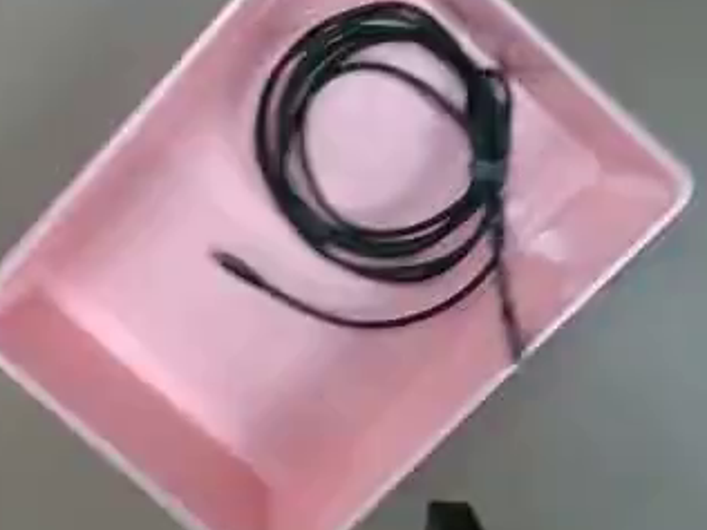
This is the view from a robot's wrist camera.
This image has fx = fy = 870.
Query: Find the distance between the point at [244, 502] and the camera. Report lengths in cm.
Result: 54.9
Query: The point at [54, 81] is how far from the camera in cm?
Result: 52.5
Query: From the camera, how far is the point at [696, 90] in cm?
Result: 56.0
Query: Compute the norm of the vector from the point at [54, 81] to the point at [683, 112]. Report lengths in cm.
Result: 39.0
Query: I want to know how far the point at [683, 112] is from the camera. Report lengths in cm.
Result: 56.2
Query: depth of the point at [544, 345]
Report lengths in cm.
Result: 59.0
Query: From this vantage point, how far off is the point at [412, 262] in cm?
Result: 56.8
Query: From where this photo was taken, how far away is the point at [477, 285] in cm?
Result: 56.5
